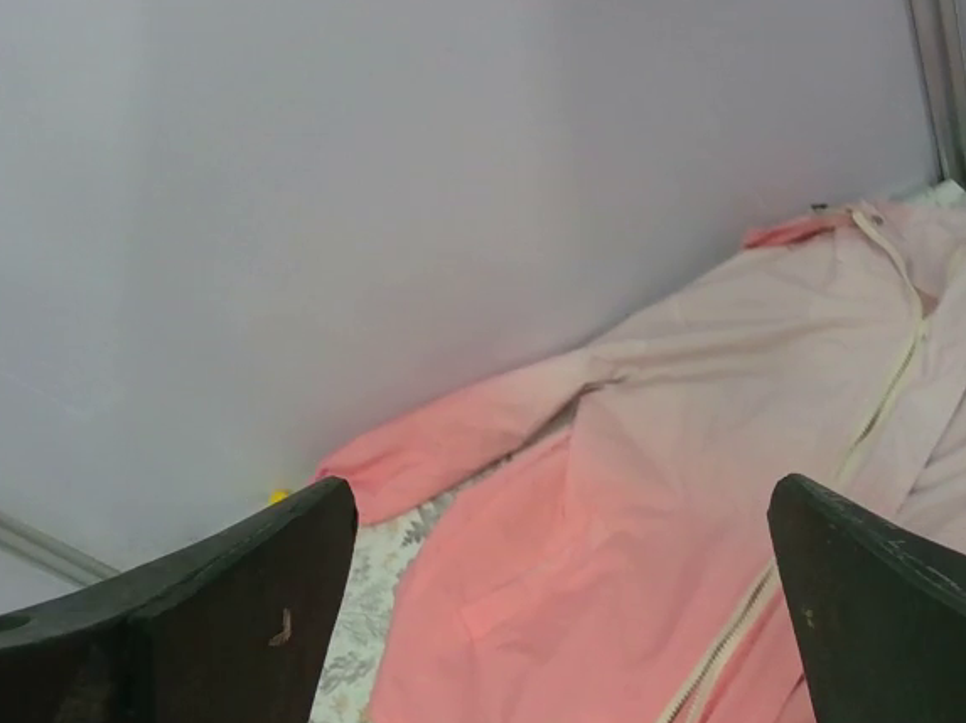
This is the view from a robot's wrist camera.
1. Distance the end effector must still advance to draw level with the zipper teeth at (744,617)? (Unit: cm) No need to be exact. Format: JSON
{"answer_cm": 13}
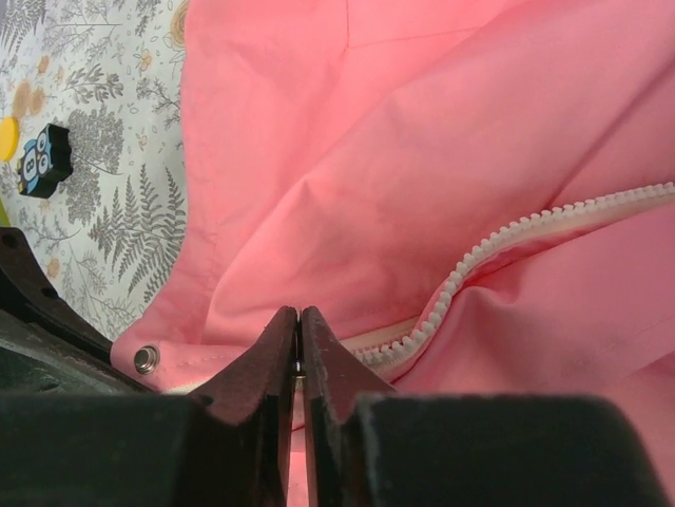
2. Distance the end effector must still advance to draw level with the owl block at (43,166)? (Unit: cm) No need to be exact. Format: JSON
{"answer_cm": 24}
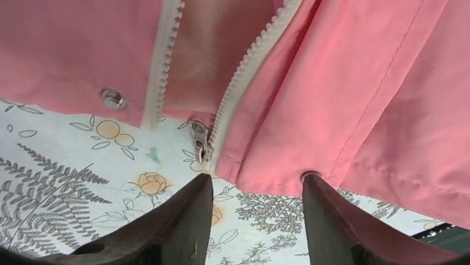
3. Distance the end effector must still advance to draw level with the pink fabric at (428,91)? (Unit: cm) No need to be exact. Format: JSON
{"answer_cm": 2}
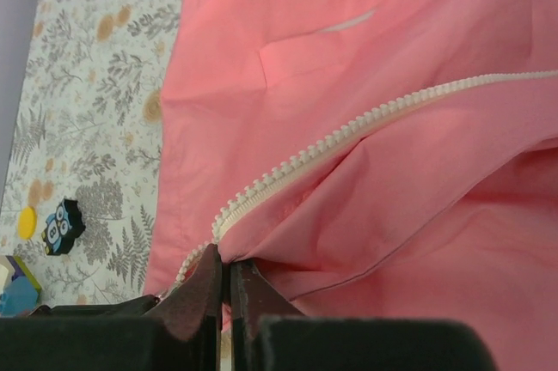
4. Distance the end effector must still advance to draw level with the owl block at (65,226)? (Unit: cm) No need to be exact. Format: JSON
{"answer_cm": 19}
